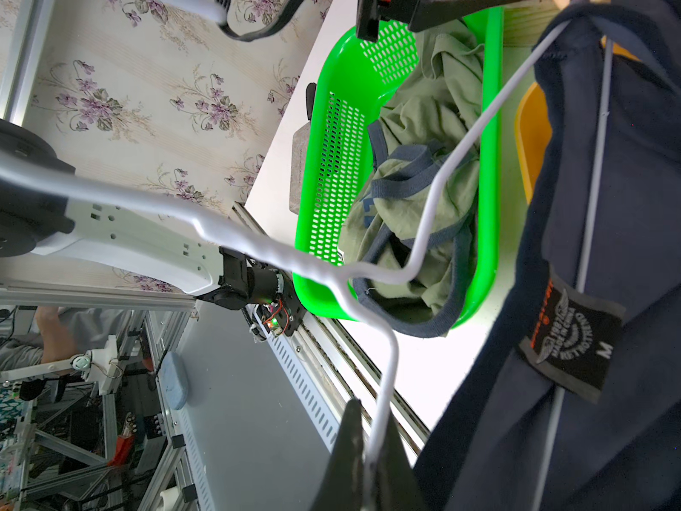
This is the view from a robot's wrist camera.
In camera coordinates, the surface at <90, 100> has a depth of 56.3 cm.
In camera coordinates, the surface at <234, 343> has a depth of 66.0 cm.
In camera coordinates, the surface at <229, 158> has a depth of 73.5 cm.
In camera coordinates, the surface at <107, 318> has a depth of 130.2 cm.
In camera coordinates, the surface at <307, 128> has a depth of 55.1 cm.
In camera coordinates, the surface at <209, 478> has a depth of 62.8 cm.
